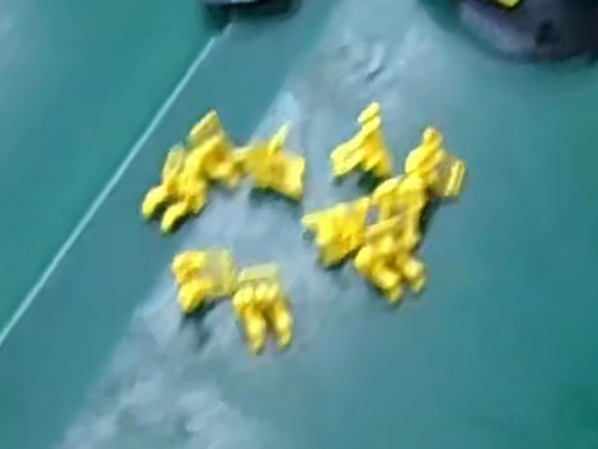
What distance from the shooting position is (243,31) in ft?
2.10

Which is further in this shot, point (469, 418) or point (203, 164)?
point (203, 164)

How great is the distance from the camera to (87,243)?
55.6 cm

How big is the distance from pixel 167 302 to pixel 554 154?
208mm

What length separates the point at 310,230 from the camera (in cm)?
54.3

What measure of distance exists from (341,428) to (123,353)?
0.10 m

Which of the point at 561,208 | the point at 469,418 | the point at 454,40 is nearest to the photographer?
the point at 469,418

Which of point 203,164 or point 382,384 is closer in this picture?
point 382,384

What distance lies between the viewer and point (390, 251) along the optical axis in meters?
0.53

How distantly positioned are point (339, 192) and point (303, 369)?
10.8 cm

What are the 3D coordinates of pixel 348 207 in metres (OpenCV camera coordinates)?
(0.023, -0.008, 0.536)

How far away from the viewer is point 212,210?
0.56 m

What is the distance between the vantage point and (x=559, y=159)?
575mm

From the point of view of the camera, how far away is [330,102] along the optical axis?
0.60 m

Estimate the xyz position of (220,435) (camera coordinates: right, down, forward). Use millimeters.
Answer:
(-34, 91, 490)

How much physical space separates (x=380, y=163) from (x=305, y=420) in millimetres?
141

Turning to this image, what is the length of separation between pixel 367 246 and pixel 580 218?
0.11 meters

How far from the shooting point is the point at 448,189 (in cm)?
55.9

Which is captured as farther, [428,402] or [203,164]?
[203,164]

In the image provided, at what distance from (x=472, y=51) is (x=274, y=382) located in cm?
22.6

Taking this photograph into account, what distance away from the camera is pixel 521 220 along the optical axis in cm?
55.3

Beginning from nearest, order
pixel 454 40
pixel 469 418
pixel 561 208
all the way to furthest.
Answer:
pixel 469 418, pixel 561 208, pixel 454 40

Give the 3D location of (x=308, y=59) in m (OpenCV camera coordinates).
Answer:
(0.005, -0.089, 0.619)
